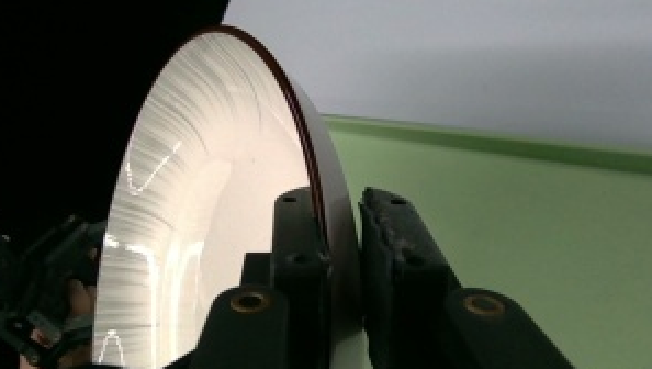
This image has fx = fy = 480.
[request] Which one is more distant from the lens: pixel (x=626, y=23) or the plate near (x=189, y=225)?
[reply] Pixel (x=626, y=23) is the more distant one.
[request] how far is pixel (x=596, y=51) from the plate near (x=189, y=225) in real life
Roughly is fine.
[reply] Close to 0.19 m.
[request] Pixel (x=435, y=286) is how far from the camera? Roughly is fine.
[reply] Depth: 0.07 m.
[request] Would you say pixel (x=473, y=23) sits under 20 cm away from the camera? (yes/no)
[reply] No
